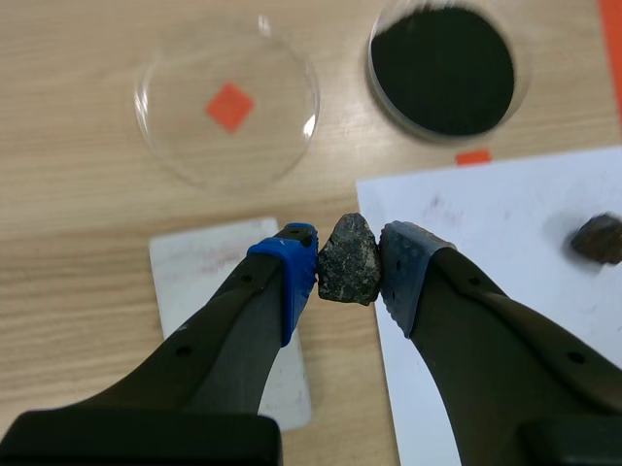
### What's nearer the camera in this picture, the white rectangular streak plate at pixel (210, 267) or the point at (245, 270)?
Going with the point at (245, 270).

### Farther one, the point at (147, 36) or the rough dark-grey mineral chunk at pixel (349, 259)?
My answer is the point at (147, 36).

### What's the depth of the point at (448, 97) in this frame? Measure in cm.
About 19.8 cm from the camera.

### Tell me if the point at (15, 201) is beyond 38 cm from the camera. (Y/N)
N.

